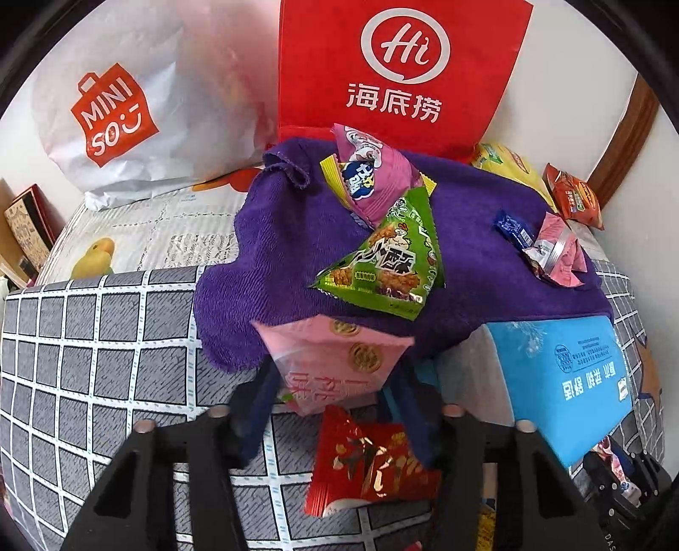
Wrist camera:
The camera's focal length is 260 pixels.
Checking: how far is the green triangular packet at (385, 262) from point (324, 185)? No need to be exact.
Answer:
6 inches
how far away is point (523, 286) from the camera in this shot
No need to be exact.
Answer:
The camera is 8 inches from point (523, 286).
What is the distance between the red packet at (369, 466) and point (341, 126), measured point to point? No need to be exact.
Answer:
The distance is about 9 inches.
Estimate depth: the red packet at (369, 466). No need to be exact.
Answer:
I'd estimate 4 inches.
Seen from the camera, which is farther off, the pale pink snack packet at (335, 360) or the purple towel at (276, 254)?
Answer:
the purple towel
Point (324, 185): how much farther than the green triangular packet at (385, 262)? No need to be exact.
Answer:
Estimated 4 inches.
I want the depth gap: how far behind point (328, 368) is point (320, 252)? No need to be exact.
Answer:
My estimate is 4 inches.
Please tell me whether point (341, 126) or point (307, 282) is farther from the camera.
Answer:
That would be point (341, 126).
